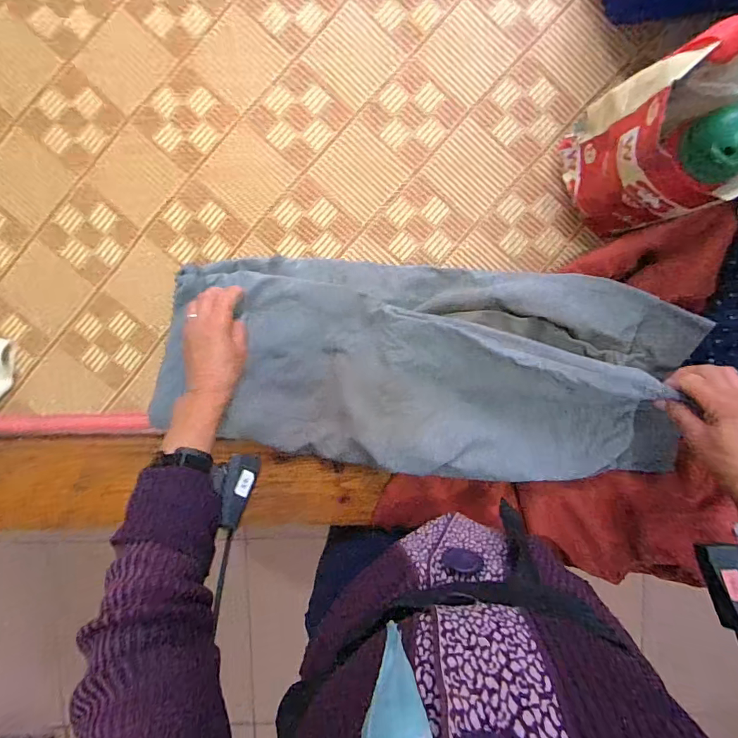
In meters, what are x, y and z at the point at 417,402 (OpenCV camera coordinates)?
(0.061, 0.042, 0.561)

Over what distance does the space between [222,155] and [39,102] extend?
0.794 ft

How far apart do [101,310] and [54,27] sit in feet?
1.18

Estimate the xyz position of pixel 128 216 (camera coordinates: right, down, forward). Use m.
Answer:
(-0.323, -0.205, 0.595)

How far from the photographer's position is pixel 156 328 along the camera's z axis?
612mm

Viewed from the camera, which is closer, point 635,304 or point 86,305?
point 635,304

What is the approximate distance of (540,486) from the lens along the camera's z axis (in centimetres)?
56.7

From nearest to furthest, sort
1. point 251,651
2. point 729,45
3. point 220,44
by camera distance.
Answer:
point 729,45
point 220,44
point 251,651

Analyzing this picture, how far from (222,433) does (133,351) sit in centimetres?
18.1

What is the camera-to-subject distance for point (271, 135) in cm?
58.2

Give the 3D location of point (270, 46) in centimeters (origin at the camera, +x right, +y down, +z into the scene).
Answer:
(-12.8, -41.6, 57.2)

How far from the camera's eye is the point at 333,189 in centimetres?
58.8

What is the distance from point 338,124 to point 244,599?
132.5 centimetres

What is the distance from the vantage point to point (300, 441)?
579 millimetres

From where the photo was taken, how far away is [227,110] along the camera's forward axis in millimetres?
577

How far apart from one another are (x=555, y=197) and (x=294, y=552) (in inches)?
49.04

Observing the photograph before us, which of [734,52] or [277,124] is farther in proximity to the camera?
[277,124]

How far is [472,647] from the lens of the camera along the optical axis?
0.26 m

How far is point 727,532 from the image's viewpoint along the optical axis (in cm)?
49.1

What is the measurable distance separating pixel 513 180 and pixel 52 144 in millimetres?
609

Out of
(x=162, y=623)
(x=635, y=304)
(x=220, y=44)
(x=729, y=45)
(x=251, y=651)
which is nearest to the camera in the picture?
(x=162, y=623)

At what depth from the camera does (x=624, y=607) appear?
0.54m

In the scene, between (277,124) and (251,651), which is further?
(251,651)
